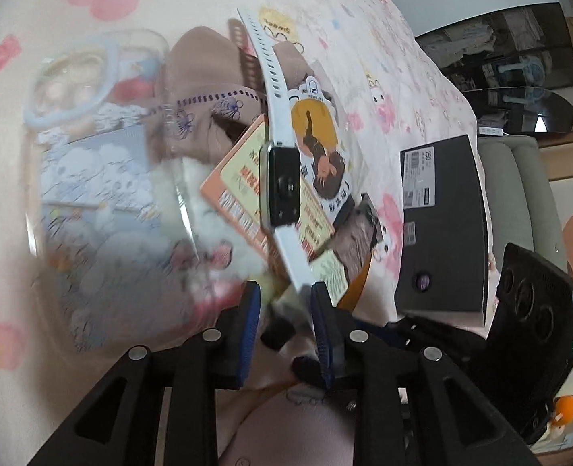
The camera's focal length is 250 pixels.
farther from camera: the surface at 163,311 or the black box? The black box
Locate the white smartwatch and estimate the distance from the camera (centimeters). 282,188, 11.8cm
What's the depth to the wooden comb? No wooden comb in this image
